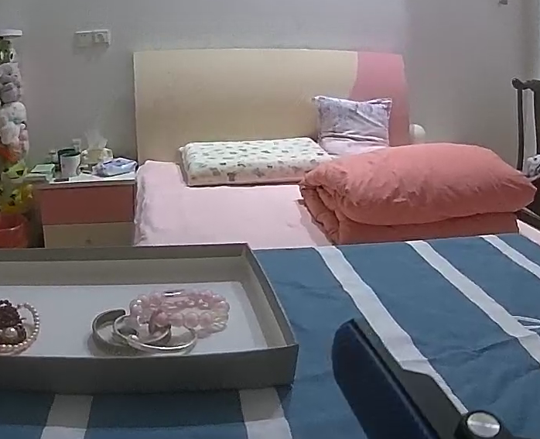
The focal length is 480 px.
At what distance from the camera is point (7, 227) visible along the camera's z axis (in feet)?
6.293

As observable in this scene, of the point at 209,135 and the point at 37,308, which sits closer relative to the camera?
the point at 37,308

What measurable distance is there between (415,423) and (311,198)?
1644mm

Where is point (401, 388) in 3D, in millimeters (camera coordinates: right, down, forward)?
(28, 34, 91)

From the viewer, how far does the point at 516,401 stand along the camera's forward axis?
1.019 ft

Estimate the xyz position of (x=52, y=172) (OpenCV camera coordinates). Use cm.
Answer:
(-100.5, -21.9, 203.6)

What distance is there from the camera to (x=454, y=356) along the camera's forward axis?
1.216 feet

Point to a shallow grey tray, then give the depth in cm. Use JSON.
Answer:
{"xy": [79, 372], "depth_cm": 29.1}

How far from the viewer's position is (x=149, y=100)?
221.2cm

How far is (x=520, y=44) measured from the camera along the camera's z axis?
8.987 feet

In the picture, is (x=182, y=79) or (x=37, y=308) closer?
(x=37, y=308)

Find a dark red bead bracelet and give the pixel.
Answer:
(5, 324)

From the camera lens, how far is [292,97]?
2372mm

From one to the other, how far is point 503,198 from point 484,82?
169.0cm

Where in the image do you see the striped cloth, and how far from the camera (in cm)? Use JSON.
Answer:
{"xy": [450, 310], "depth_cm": 44.7}

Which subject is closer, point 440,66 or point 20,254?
point 20,254

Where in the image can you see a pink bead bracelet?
(187, 310)

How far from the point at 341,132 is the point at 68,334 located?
2122 mm

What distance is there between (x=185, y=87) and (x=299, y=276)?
1.915m

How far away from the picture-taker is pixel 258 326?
40.9cm

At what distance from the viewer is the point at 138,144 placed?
2247mm
